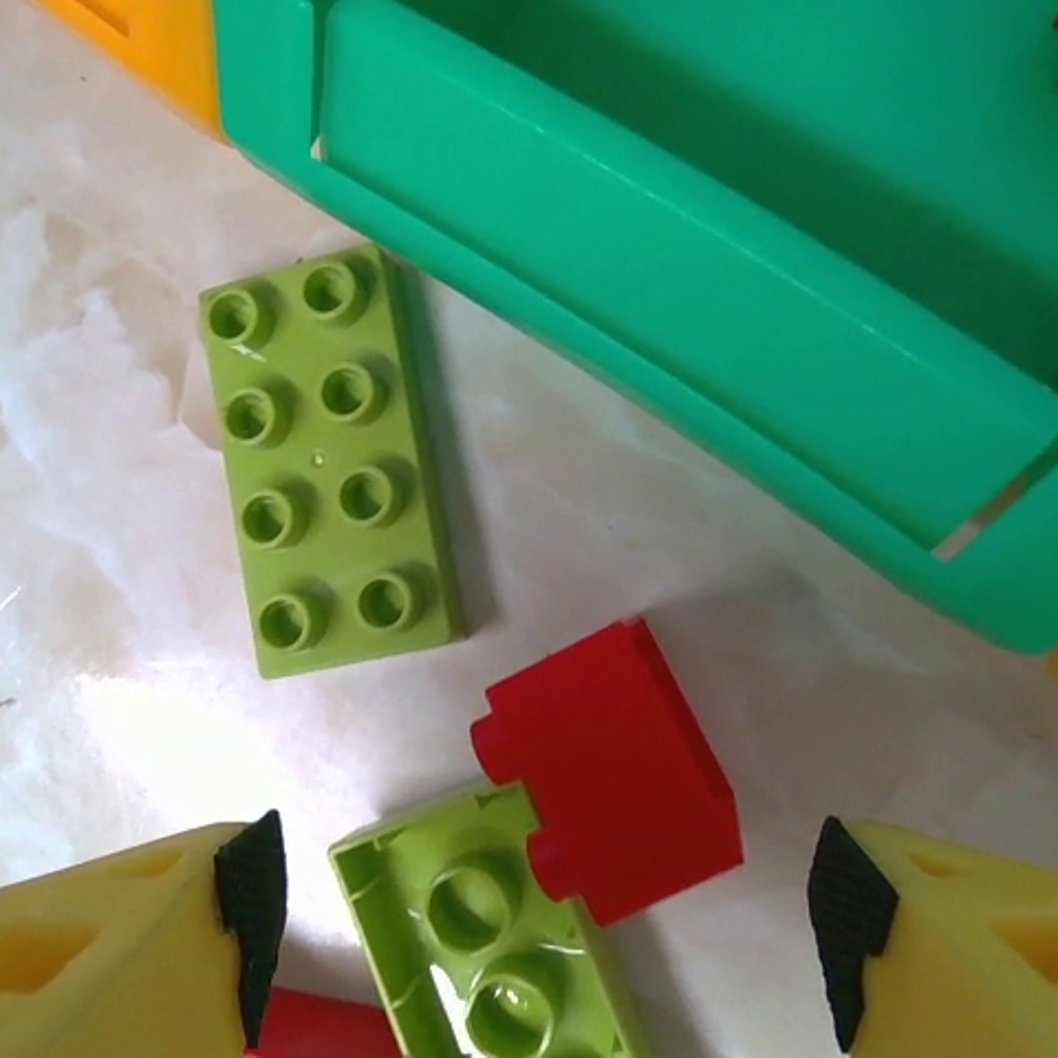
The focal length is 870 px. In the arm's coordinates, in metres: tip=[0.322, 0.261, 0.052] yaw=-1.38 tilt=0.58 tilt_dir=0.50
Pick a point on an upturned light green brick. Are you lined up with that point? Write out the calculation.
Upturned light green brick: at (486, 948)
Going straight down, the gripper lands at: (563, 840)
Error right in the picture: about -0.014 m
Error up in the picture: about -0.021 m
Picture right, in the arm's axes = (cos(yaw), sin(yaw)) = (cos(-1.38), sin(-1.38)) = (0.190, -0.982)
Picture up, in the arm's axes = (-sin(yaw), cos(yaw)) = (0.982, 0.190)
Move = error right * picture right + error up * picture up = -0.014 * (0.190, -0.982) + (-0.021) * (0.982, 0.190) = (-0.023, 0.010) m
Goal = tip + move = (0.322, 0.261) + (-0.023, 0.010) = (0.299, 0.271) m
Length of the move = sqrt((-0.023)^2 + 0.010^2) = 0.025 m
Lined up (within 0.02 m)? 0.025 >= 0.02, so no
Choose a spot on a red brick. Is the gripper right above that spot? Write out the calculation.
Red brick: at (611, 768)
Going straight down, the gripper lands at: (563, 840)
Error right in the picture: about 0.006 m
Error up in the picture: about 0.008 m
Picture right, in the arm's axes = (cos(yaw), sin(yaw)) = (cos(-1.38), sin(-1.38)) = (0.190, -0.982)
Picture up, in the arm's axes = (-sin(yaw), cos(yaw)) = (0.982, 0.190)
Move = error right * picture right + error up * picture up = 0.006 * (0.190, -0.982) + 0.008 * (0.982, 0.190) = (0.009, -0.004) m
Goal = tip + move = (0.322, 0.261) + (0.009, -0.004) = (0.331, 0.257) m
Length of the move = sqrt(0.009^2 + (-0.004)^2) = 0.010 m
Lined up (within 0.02 m)? 0.010 < 0.02, so yes
